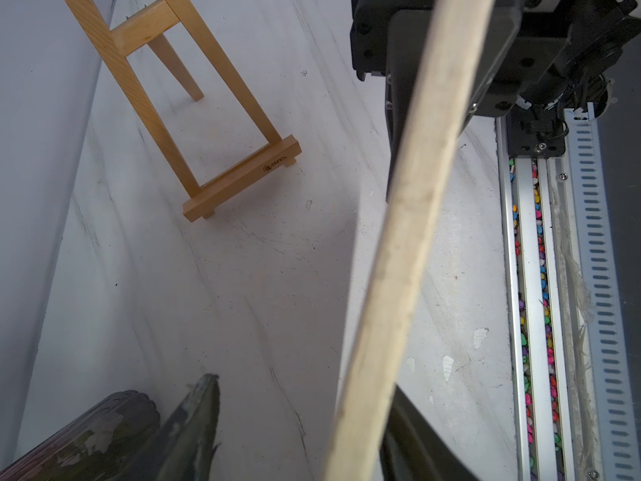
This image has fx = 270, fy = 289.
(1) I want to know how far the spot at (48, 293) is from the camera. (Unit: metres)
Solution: 0.423 metres
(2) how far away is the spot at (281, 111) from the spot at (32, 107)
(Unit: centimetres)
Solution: 40.7 centimetres
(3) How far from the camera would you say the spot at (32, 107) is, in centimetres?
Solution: 40.2 centimetres
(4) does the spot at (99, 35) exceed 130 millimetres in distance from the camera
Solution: yep
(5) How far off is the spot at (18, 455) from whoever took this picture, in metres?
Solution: 0.379 metres
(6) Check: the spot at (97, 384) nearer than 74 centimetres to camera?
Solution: yep
